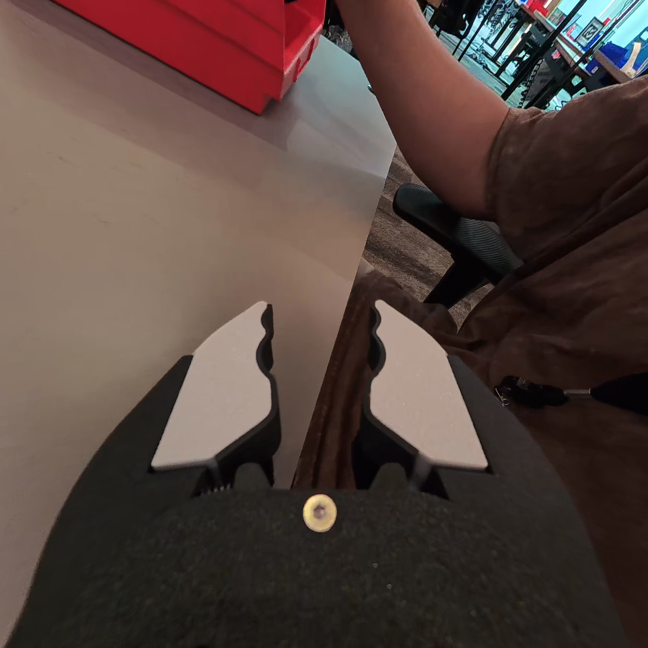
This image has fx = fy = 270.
What's the z-distance of the pale table at (x=140, y=210) from the camera? No need to be exact. Reply in plain English. -> Somewhere near 199mm.
Need depth of the surface at (x=235, y=437) from the camera. No need to be exact. Reply in plain English. -> Depth: 66mm.
Please determine how far apart the black chair armrest at (x=466, y=235) and the pale table at (x=140, y=210) are. No need to be exact. Reply in plain English. -> Close to 358mm.
The surface at (x=401, y=43) and the black chair armrest at (x=466, y=235): which is further from the camera? Reply in plain English. -> The black chair armrest at (x=466, y=235) is further away.
Check whether the distance from the camera to the surface at (x=333, y=305) exceeds 100mm. Yes or no? -> yes
From where this photo was taken, how far away is the surface at (x=500, y=105)? No need to be exact. Reply in plain English. -> Estimated at 280mm.
Which of the surface at (x=44, y=181) and the surface at (x=26, y=296) is at the greater distance from the camera? Reply in plain English. -> The surface at (x=44, y=181) lies farther out.
